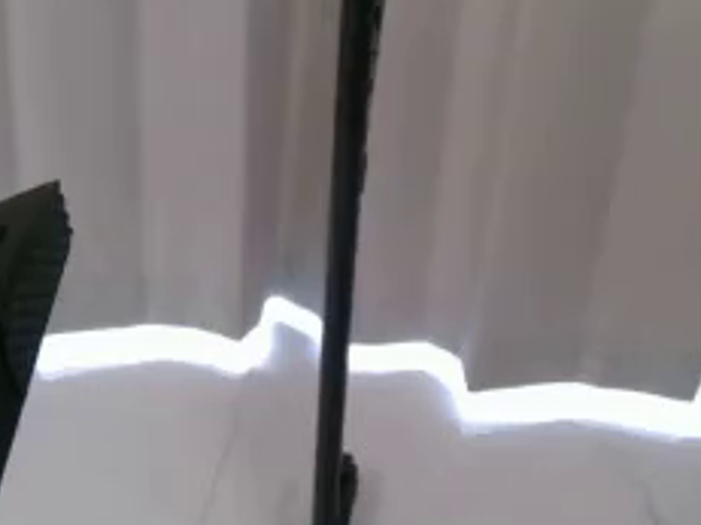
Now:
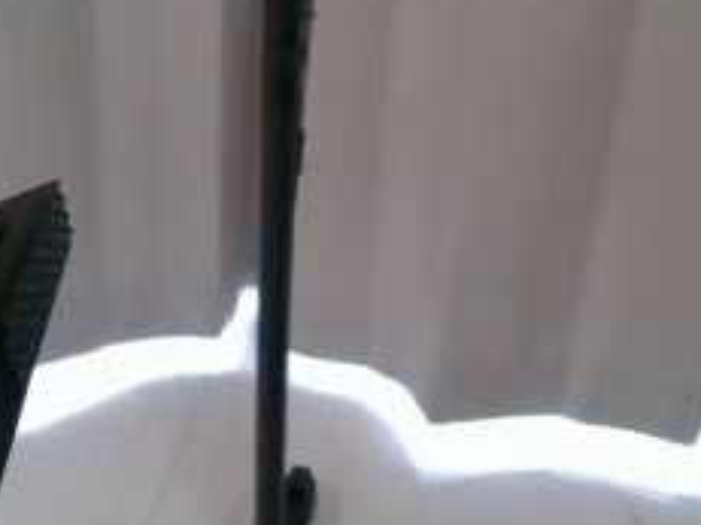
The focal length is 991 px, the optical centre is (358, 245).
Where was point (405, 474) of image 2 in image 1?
[438, 460]
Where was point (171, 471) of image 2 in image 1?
[224, 457]
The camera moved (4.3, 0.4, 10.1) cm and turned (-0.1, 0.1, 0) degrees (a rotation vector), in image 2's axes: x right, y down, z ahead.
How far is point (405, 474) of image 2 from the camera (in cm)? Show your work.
Same point in image 1: (438, 460)
Lens distortion: small
With the camera's turn undone = (438, 460) rotated by (0.1, -0.1, 0) degrees = (436, 458)
Shift in x = 436 - 405 = 31 px
Pixels from centre = 436 - 358 = 78 px
Depth = (focal length * move right - pixels from centre * move ahead) / shift = (991 * 4.3 - 78 * 10.1) / 31 = (4261.3 - 787.8) / 31 = 3473.5 / 31 = 112.0 cm
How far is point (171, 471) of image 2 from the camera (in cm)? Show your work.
Same point in image 1: (224, 457)
Lens distortion: small
With the camera's turn undone = (224, 457) rotated by (0.1, -0.1, 0) degrees = (222, 455)
Shift in x = 222 - 171 = 51 px
Pixels from centre = 222 - 358 = -136 px
Depth = (focal length * move right - pixels from centre * move ahead) / shift = (991 * 4.3 - (-136) * 10.1) / 51 = (4261.3 - (-1373.6)) / 51 = 5634.9 / 51 = 110.5 cm
